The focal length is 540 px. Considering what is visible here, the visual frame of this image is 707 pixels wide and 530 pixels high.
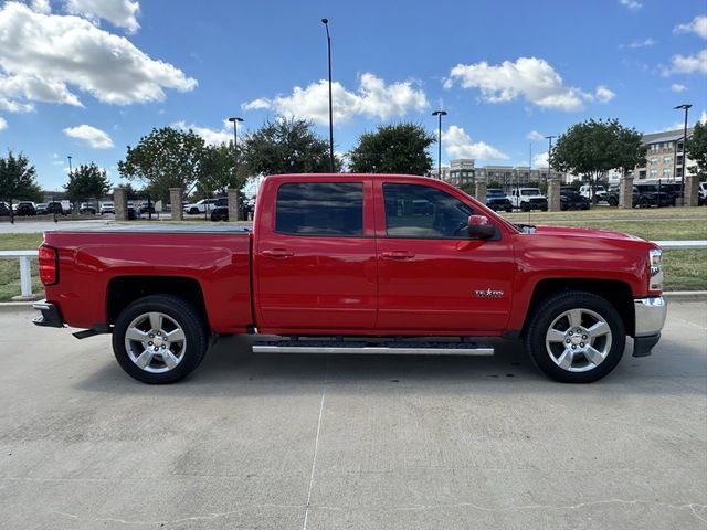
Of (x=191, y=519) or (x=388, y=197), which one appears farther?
(x=388, y=197)

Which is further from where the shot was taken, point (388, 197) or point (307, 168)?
point (307, 168)

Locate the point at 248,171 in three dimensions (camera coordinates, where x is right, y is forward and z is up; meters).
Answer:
(-6.99, 35.44, 6.18)

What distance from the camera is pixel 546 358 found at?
4.80 metres

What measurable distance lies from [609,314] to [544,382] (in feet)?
2.78

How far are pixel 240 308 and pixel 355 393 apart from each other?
128 cm

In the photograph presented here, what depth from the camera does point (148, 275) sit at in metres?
4.82

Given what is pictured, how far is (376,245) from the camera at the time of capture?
4.72 meters

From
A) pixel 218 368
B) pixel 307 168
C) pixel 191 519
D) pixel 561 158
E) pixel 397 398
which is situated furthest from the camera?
pixel 561 158

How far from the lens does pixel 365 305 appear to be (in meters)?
4.77

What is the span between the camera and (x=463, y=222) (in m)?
4.84

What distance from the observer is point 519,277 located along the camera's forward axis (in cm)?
470

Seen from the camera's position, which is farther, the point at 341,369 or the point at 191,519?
the point at 341,369

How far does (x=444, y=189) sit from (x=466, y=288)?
3.06 feet

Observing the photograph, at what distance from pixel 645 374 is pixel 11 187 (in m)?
52.0

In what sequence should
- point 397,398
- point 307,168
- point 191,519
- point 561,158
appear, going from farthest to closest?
point 561,158 → point 307,168 → point 397,398 → point 191,519

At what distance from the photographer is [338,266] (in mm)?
4711

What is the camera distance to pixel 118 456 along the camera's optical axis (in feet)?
11.8

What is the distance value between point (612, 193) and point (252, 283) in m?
46.6

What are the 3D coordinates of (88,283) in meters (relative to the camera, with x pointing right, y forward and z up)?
(-2.39, 4.84, -0.16)

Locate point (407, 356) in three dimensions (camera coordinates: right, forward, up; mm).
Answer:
(579, 5781, -984)

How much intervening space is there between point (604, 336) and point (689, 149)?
59170 millimetres

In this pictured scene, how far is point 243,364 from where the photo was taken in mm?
5531
